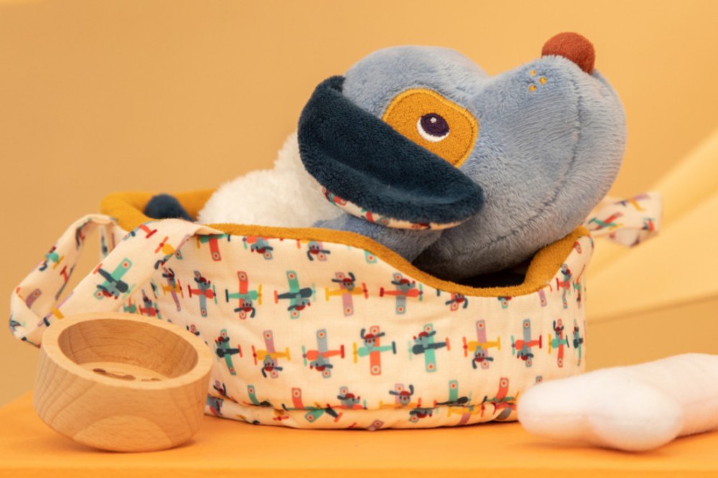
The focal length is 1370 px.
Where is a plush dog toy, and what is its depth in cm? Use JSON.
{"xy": [445, 158], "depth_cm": 62.6}
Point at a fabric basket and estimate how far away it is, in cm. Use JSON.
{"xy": [332, 316], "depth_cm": 60.6}
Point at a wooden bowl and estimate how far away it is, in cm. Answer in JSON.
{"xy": [122, 381], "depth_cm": 55.1}
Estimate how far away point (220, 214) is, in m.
0.681
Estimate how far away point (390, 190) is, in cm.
60.8
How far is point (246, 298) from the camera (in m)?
0.612
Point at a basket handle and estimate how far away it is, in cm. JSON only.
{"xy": [102, 277], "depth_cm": 60.2}
